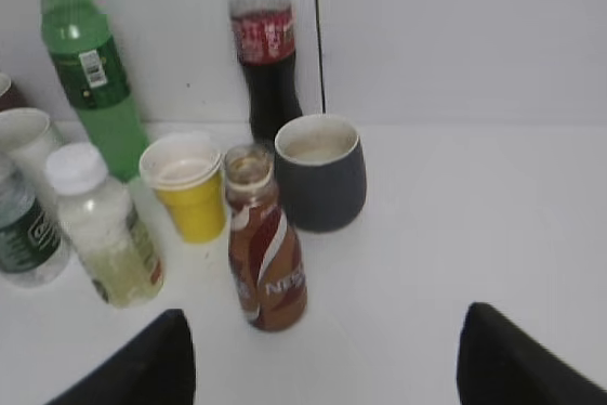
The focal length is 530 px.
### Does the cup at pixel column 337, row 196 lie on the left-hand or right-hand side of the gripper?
Right.

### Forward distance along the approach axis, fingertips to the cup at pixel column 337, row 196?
0.346 m.

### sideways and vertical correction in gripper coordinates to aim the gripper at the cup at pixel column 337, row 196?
0.014 m right, 0.090 m down.

